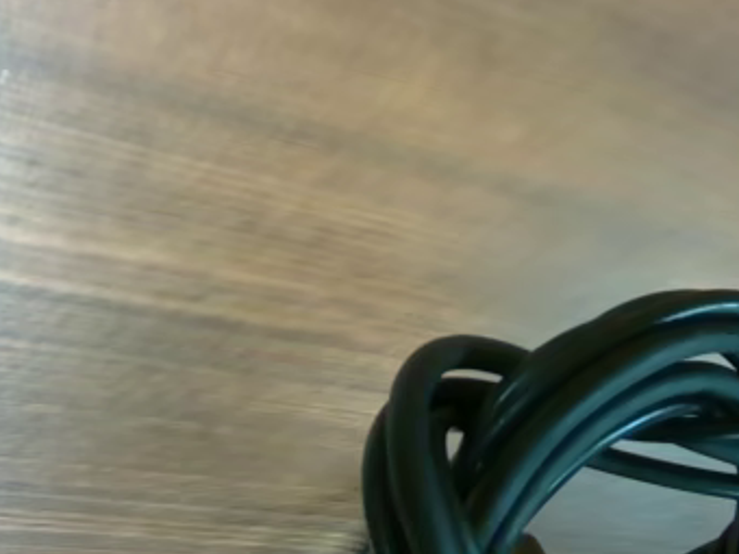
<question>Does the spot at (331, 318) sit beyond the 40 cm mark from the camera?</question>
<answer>No.</answer>
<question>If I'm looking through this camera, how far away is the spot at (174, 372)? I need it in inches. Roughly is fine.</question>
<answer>8 in.</answer>
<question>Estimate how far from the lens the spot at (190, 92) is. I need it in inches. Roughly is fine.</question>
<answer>8 in.</answer>
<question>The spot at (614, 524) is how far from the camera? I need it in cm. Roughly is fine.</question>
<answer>23 cm.</answer>
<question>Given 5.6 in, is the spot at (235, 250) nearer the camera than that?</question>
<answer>No.</answer>
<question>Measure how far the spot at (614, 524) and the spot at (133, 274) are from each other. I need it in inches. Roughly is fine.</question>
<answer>7 in.</answer>
